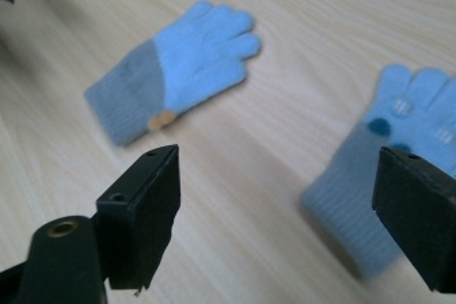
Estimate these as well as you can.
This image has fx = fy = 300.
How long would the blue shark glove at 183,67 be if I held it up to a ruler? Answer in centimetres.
13 centimetres

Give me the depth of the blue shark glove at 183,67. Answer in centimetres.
21 centimetres

